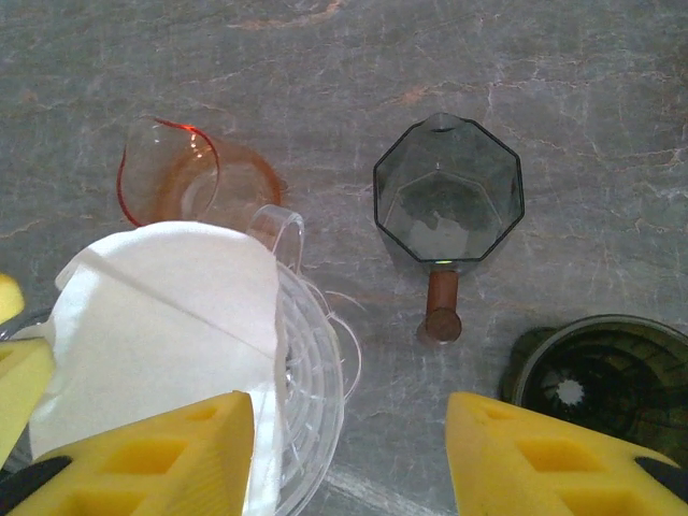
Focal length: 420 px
Comparing how far the point at 641,499 and the point at 497,103 are from the camera, the nearer is the point at 641,499.
From the camera's viewpoint, the closer of the point at 270,81 and the point at 654,233 is the point at 654,233.
From where the picture was taken, the point at 91,184 is about 38.6cm away.
The camera sees the point at 198,410 at a depth of 8.0cm.
The distance from the camera to the point at 583,97 is 31.6cm.
